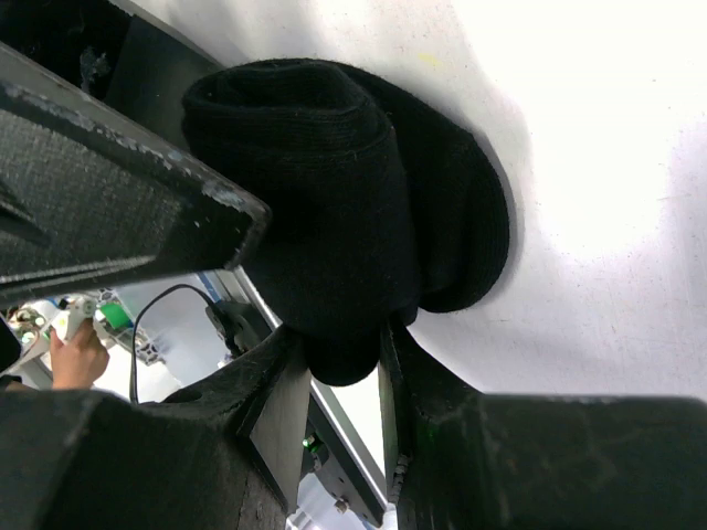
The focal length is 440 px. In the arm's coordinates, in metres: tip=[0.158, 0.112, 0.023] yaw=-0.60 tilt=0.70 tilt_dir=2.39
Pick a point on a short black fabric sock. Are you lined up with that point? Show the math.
Short black fabric sock: at (383, 195)
Going straight down, the gripper lands at: (380, 286)
Error right in the image ≈ 0.017 m
Error up in the image ≈ 0.062 m
Image right, in the arm's axes = (cos(yaw), sin(yaw)) = (cos(-0.60), sin(-0.60)) = (0.825, -0.565)
Image up, in the arm's axes = (-sin(yaw), cos(yaw)) = (0.565, 0.825)
Move = error right × image right + error up × image up = 0.017 × (0.825, -0.565) + 0.062 × (0.565, 0.825) = (0.049, 0.042) m
New position = tip + move = (0.158, 0.112) + (0.049, 0.042) = (0.207, 0.154) m
Distance to move = √(0.049² + 0.042²) = 0.065 m
Lined up (within 0.02 m)? 0.065 ≥ 0.02, so no
